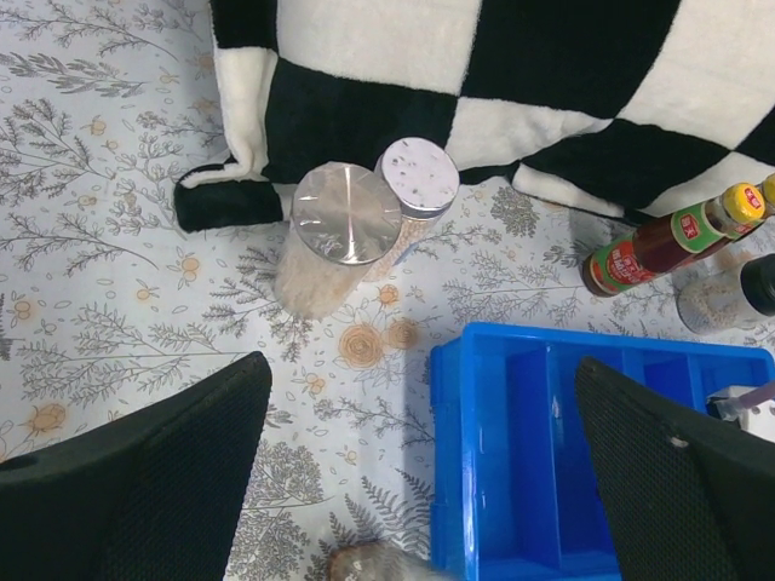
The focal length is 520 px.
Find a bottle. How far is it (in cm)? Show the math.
Position in the image: (648, 253)
Edge pixels: (587, 285), (759, 192)
Size in the image = √((759 − 587)² + (285 − 192)²) = 196 px
Real size ≈ 18.9 cm
Distance = focal length × real size ÷ size in the image = 520 × 18.9 ÷ 196 = 50.1 cm
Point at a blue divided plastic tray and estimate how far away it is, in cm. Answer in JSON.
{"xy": [520, 521], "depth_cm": 45.7}
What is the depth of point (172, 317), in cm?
41.0
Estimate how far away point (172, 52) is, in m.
0.47
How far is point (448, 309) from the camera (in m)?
0.50
